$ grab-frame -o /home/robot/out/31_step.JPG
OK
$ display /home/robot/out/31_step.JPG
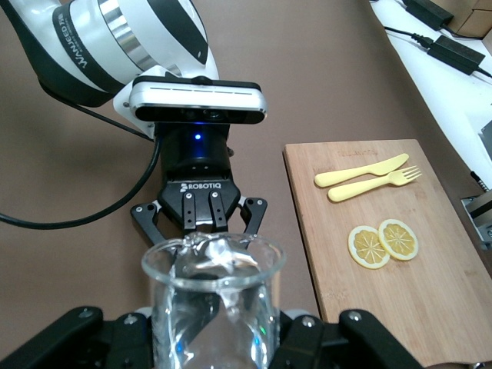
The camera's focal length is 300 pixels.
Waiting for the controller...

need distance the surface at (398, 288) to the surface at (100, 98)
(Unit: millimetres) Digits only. 411
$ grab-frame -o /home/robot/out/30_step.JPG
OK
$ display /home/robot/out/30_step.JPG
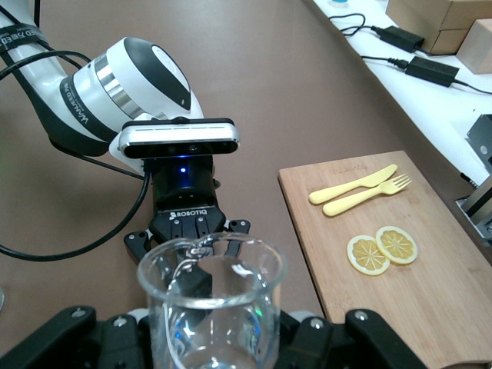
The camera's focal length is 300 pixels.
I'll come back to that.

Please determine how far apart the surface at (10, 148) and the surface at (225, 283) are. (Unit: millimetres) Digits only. 642
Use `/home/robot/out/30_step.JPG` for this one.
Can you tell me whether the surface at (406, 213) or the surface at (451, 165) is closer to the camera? surface at (406, 213)
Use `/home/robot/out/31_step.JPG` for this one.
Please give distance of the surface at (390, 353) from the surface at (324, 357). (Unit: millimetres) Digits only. 20
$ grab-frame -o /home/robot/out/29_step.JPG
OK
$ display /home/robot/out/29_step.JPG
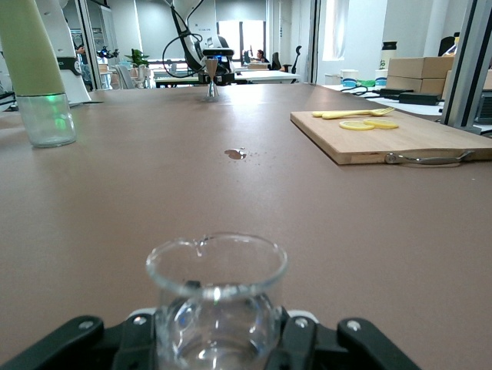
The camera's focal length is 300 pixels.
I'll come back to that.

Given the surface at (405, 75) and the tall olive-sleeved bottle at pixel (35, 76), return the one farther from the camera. surface at (405, 75)
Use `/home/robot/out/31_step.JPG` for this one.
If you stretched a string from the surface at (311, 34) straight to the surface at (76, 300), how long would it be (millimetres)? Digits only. 677
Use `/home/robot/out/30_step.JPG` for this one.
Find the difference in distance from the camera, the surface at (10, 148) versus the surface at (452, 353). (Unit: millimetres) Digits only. 245
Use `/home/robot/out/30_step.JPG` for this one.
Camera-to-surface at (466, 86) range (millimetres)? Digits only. 705
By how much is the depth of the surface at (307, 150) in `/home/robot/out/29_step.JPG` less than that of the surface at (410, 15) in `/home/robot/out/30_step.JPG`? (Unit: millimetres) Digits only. 398
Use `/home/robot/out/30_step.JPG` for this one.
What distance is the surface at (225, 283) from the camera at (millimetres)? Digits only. 147
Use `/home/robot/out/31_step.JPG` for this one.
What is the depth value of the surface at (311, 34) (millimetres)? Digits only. 674
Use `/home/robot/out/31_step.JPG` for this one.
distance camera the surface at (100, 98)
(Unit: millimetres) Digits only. 293
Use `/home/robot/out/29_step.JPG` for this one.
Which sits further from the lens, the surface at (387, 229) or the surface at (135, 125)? surface at (135, 125)
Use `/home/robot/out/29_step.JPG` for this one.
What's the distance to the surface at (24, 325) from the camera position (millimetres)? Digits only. 155
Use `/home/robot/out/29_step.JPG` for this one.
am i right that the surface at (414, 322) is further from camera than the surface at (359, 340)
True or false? True
